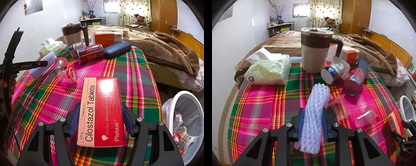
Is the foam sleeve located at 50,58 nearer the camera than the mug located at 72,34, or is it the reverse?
foam sleeve
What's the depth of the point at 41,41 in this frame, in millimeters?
957
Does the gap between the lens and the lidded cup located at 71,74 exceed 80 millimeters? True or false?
True.
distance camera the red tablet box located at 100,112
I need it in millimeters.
97
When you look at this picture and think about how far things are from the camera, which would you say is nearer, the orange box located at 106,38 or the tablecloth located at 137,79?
tablecloth
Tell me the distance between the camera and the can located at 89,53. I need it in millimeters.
224
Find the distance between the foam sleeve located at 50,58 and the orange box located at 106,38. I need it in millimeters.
225
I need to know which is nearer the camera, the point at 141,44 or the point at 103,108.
point at 103,108
